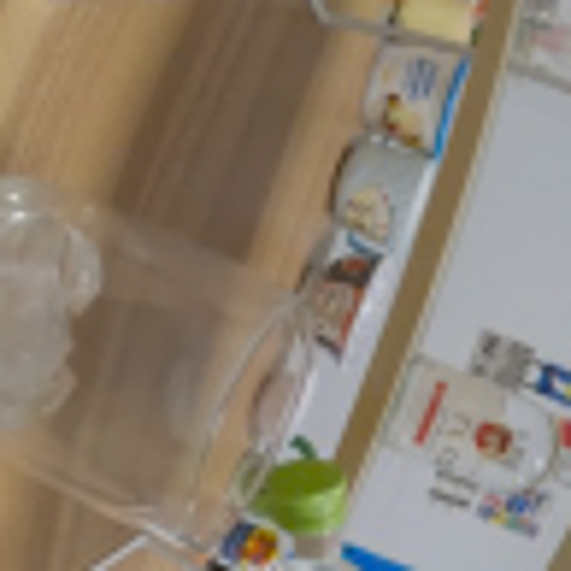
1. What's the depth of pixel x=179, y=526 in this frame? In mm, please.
It's 87 mm away.
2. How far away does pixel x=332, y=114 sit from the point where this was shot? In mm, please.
It's about 504 mm away.
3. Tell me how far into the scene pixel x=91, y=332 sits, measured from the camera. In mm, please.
I'd estimate 91 mm.
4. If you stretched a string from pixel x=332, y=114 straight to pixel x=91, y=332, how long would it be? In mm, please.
It's about 460 mm.
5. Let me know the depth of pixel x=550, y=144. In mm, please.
It's about 1816 mm away.
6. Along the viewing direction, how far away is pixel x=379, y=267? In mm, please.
Around 566 mm.
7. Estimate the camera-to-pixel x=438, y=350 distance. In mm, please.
Pixel x=438, y=350 sits about 1901 mm away.
